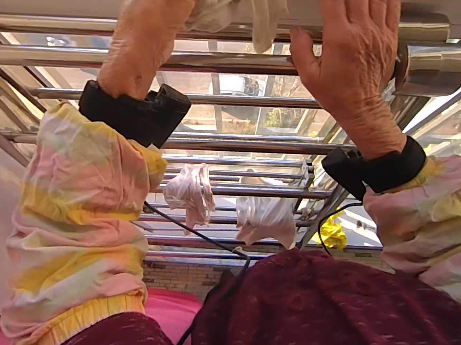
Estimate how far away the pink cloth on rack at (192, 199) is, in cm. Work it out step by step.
Endpoints: (192, 164), (192, 228)
Real size ≈ 13.4 cm
Size in pixels = 228 − 164 = 64 px
Focal length ≈ 270 px
Distance = focal length × real size ÷ size in pixels = 270 × 13.4 ÷ 64 = 56.5 cm
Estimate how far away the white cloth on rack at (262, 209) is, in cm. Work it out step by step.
Endpoints: (249, 177), (249, 245)
Real size ≈ 16.8 cm
Size in pixels = 245 − 177 = 68 px
Distance = focal length × real size ÷ size in pixels = 270 × 16.8 ÷ 68 = 66.7 cm
